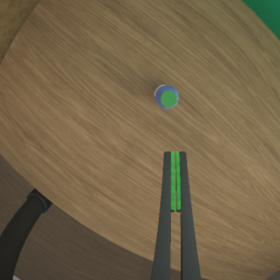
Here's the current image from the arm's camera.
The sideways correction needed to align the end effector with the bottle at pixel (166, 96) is 0.5 centimeters left.
